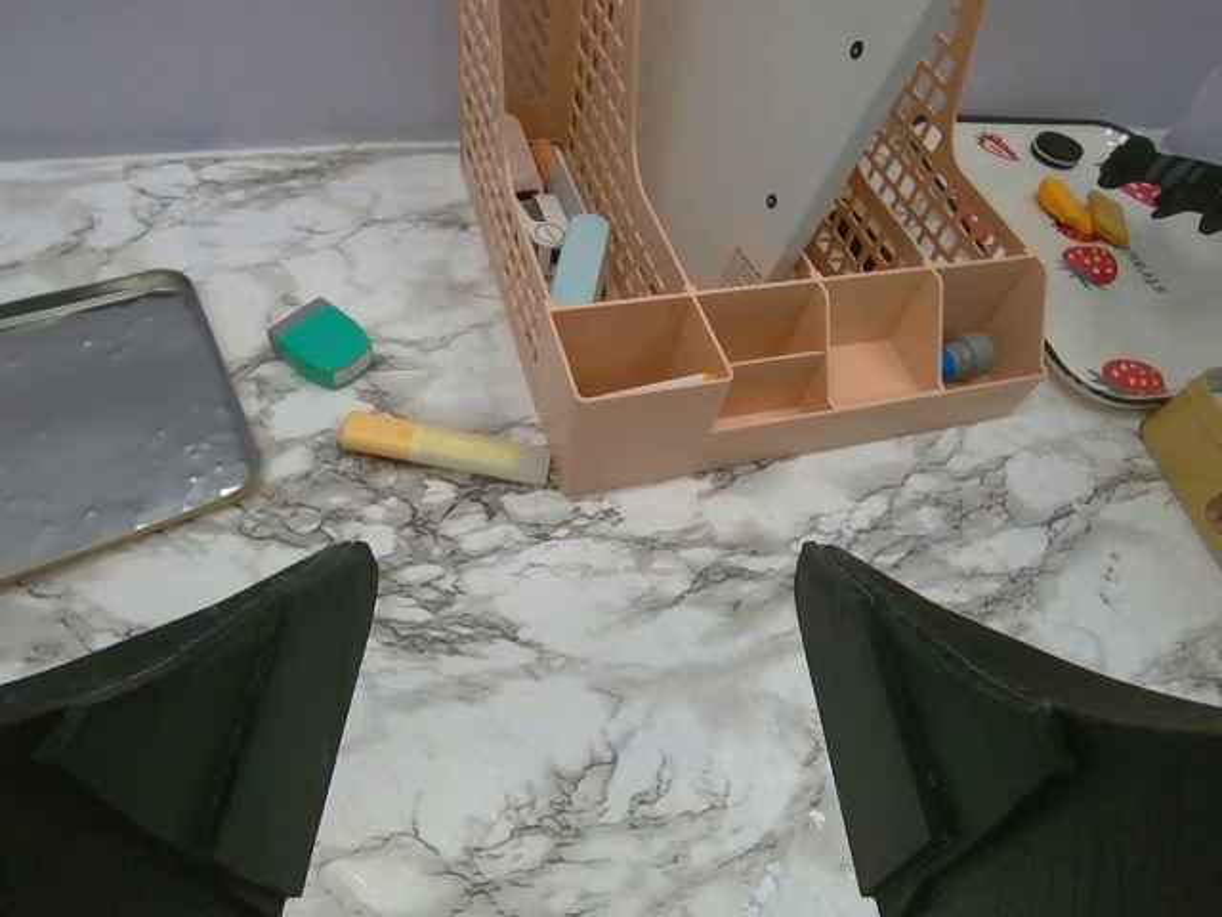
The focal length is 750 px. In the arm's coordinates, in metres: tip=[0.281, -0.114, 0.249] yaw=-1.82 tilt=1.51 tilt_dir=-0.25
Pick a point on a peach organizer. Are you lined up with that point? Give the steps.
Peach organizer: pixel (825, 358)
Spot straight below the gripper: (532, 819)
Gap right in the image ~ 0.153 m
Gap up in the image ~ 0.240 m
Image right, in the arm's axes = (cos(yaw), sin(yaw)) = (cos(-1.82), sin(-1.82)) = (-0.247, -0.969)
Image up, in the arm's axes = (-sin(yaw), cos(yaw)) = (0.969, -0.247)
Move = gap right * image right + gap up * image up = 0.153 * (-0.247, -0.969) + 0.240 * (0.969, -0.247) = (0.195, -0.208) m
New position = tip + move = (0.281, -0.114) + (0.195, -0.208) = (0.476, -0.322) m
Distance to move = sqrt(0.195**2 + (-0.208)**2) = 0.285 m
Lined up (within 0.02 m)? 0.285 >= 0.02, so no
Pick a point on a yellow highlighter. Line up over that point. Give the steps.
Yellow highlighter: pixel (375, 434)
Spot straight below the gripper: (532, 819)
Gap right in the image ~ -0.102 m
Gap up in the image ~ 0.192 m
Image right, in the arm's axes = (cos(yaw), sin(yaw)) = (cos(-1.82), sin(-1.82)) = (-0.247, -0.969)
Image up, in the arm's axes = (-sin(yaw), cos(yaw)) = (0.969, -0.247)
Move = gap right * image right + gap up * image up = -0.102 * (-0.247, -0.969) + 0.192 * (0.969, -0.247) = (0.211, 0.051) m
New position = tip + move = (0.281, -0.114) + (0.211, 0.051) = (0.492, -0.063) m
Distance to move = sqrt(0.211**2 + 0.051**2) = 0.217 m
Lined up before the move (within 0.02 m)? 0.217 >= 0.02, so no
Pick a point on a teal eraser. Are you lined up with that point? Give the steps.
Teal eraser: pixel (319, 342)
Spot straight below the gripper: (532, 819)
Gap right in the image ~ -0.146 m
Gap up in the image ~ 0.255 m
Image right, in the arm's axes = (cos(yaw), sin(yaw)) = (cos(-1.82), sin(-1.82)) = (-0.247, -0.969)
Image up, in the arm's axes = (-sin(yaw), cos(yaw)) = (0.969, -0.247)
Move = gap right * image right + gap up * image up = -0.146 * (-0.247, -0.969) + 0.255 * (0.969, -0.247) = (0.283, 0.078) m
New position = tip + move = (0.281, -0.114) + (0.283, 0.078) = (0.564, -0.036) m
Distance to move = sqrt(0.283**2 + 0.078**2) = 0.294 m
Lined up (within 0.02 m)? 0.294 >= 0.02, so no
